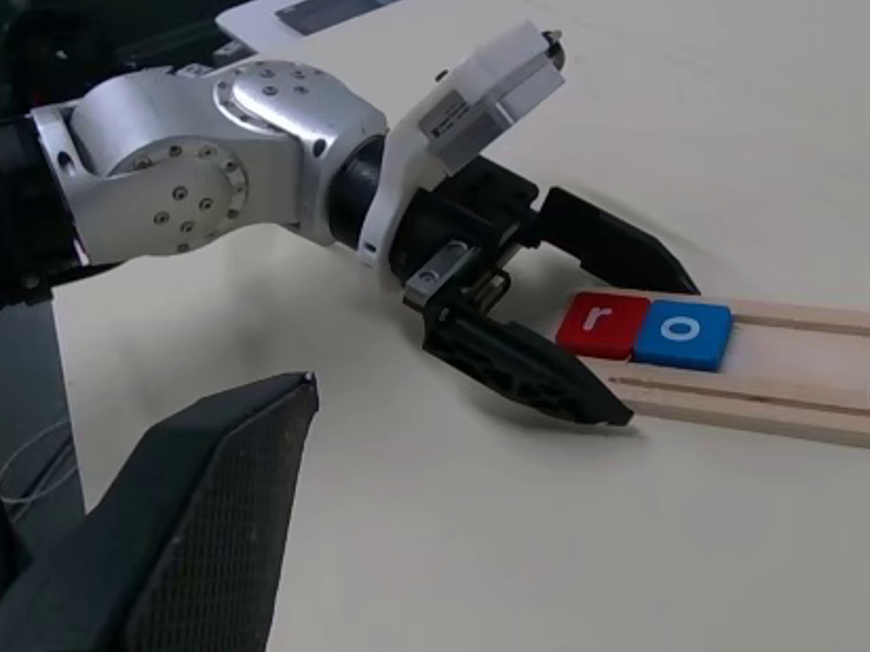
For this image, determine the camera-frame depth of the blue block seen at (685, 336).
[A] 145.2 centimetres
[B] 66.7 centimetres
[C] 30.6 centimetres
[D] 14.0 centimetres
[C] 30.6 centimetres
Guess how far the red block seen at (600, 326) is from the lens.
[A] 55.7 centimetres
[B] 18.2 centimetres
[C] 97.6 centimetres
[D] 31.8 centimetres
[D] 31.8 centimetres
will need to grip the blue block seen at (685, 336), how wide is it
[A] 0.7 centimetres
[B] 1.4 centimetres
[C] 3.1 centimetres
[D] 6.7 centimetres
[C] 3.1 centimetres
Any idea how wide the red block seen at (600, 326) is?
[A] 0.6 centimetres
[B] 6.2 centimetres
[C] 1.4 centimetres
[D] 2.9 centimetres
[D] 2.9 centimetres
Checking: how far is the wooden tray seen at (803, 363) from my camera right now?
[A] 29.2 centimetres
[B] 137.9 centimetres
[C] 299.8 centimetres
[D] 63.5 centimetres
[A] 29.2 centimetres
